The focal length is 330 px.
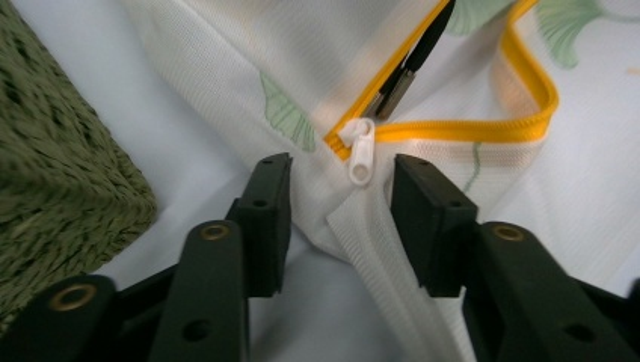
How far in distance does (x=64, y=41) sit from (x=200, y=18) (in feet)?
0.22

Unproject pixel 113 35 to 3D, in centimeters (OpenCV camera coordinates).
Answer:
(-7.8, -5.5, 12.3)

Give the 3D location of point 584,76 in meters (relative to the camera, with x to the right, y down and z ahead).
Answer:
(0.105, -0.042, 0.129)

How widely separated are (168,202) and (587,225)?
147 millimetres

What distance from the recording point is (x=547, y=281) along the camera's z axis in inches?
2.09

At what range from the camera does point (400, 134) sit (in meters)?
0.11

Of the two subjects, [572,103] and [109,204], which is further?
[572,103]

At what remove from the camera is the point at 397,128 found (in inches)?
4.22

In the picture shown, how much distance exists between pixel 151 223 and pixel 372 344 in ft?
0.27

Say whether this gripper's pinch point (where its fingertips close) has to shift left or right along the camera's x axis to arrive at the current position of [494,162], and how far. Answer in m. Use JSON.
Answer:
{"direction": "right", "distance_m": 0.049}

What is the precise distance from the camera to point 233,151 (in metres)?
0.12

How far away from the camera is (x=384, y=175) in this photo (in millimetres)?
103

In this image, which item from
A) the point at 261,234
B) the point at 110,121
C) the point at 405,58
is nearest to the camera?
the point at 261,234

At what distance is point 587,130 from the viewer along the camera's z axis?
124 mm

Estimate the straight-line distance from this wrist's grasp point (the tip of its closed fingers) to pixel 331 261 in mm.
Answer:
27

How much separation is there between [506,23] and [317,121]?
0.09m

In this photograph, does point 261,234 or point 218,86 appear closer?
point 261,234

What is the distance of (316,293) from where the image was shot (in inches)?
4.38

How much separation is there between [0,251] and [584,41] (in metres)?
0.20

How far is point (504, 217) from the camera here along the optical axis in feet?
0.36

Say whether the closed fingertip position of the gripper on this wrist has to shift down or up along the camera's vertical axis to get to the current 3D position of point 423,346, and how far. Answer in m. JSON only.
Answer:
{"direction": "down", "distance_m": 0.048}

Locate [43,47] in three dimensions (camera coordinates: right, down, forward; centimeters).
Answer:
(-9.4, -4.5, 11.0)

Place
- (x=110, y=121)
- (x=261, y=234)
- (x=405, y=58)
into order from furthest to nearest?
(x=110, y=121)
(x=405, y=58)
(x=261, y=234)

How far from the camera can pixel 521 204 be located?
11.3 cm

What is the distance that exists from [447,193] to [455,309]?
1.68 inches

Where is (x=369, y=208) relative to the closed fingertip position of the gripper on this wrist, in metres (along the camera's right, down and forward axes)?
(0.005, 0.006, -0.013)

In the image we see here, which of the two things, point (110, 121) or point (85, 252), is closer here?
point (85, 252)
